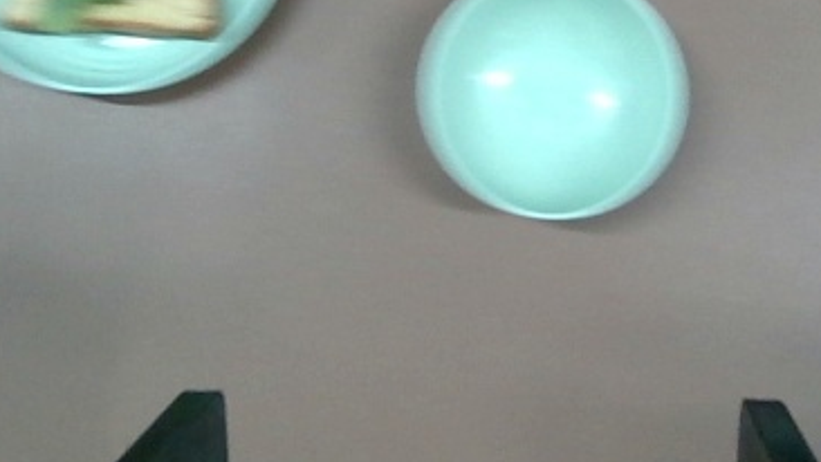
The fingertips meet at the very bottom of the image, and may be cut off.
wrist-cam end effector alignment to the light-blue cup @ (x=555, y=97) (cm) = 1.9 right; 4.4 up
end effector to the light-blue cup @ (x=555, y=97) axial (cm) = 34.5
